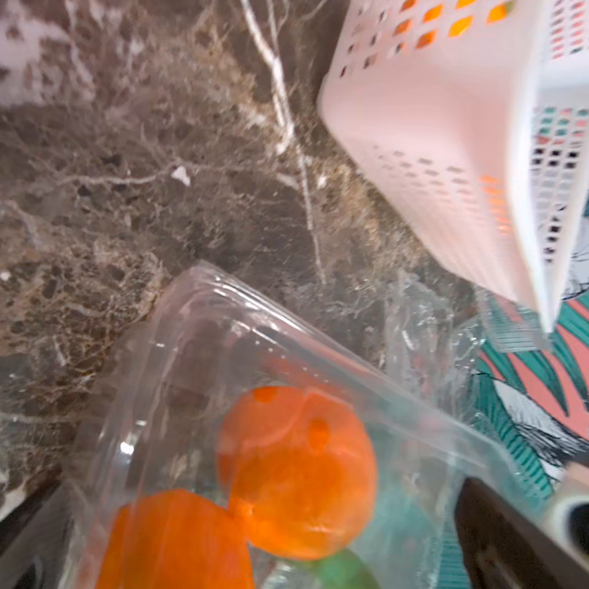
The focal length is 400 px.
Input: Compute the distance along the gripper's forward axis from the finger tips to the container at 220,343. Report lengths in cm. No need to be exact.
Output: About 9 cm.
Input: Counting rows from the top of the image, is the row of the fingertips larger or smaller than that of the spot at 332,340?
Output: Larger.
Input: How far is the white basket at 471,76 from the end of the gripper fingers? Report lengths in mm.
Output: About 140 mm.
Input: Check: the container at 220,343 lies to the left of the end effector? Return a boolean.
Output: True
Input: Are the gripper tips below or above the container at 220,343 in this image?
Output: Below.
